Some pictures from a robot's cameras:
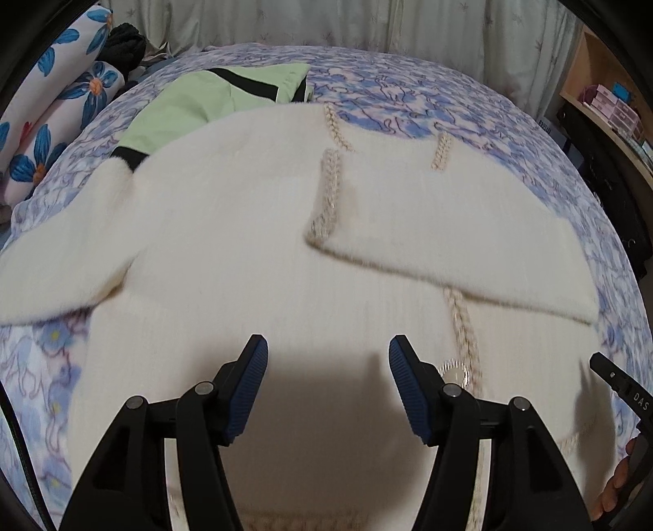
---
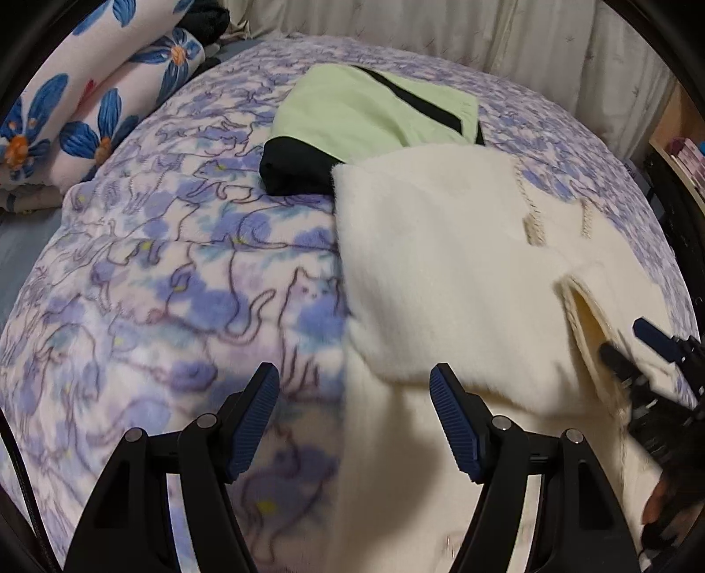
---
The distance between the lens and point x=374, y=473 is 5 inches.
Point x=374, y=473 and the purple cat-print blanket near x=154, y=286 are 8 inches apart.
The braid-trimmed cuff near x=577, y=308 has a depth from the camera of 7 inches.
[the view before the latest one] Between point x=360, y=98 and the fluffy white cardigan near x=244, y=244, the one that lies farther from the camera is point x=360, y=98.
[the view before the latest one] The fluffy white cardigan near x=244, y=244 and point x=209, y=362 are 3 inches apart.
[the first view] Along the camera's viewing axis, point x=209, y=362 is 5 inches out.
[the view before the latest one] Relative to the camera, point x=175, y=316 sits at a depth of 6 inches.
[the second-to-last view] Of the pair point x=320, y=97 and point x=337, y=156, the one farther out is point x=320, y=97.
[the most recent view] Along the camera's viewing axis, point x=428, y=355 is 7 inches out.
